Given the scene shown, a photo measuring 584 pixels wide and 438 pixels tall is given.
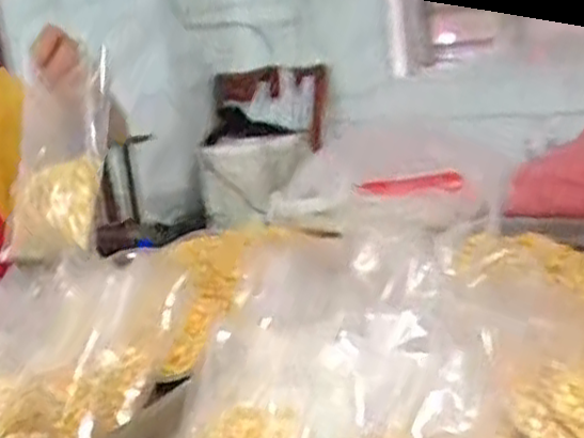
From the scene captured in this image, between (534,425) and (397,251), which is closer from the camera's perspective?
(534,425)

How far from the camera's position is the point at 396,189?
6.142 ft

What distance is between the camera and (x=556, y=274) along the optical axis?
94.9 centimetres

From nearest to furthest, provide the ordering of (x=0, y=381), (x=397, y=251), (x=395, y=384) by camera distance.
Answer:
(x=395, y=384)
(x=0, y=381)
(x=397, y=251)

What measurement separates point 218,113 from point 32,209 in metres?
2.010

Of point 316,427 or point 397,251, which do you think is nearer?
point 316,427

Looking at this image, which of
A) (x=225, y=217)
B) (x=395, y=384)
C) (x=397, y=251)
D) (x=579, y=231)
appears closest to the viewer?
(x=395, y=384)

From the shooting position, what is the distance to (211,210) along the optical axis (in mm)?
2642

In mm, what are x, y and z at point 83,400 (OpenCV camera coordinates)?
(-223, 194, 844)

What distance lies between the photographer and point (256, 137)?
8.987ft

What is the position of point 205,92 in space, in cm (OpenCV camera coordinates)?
(-31.2, -45.7, 281.8)

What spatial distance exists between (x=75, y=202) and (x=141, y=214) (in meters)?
2.093

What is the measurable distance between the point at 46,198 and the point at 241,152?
188.7 cm

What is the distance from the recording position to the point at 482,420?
61.0 cm

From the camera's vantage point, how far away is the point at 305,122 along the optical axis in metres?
2.853

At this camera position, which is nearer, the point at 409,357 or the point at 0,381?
the point at 409,357

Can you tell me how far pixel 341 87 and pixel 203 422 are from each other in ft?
6.650

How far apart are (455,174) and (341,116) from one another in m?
1.079

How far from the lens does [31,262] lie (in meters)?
0.847

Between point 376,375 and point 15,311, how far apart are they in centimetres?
41.8

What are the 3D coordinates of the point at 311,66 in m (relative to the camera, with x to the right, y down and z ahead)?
(0.065, -0.511, 2.606)

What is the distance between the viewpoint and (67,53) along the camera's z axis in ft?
2.715

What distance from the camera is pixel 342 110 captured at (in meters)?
2.673
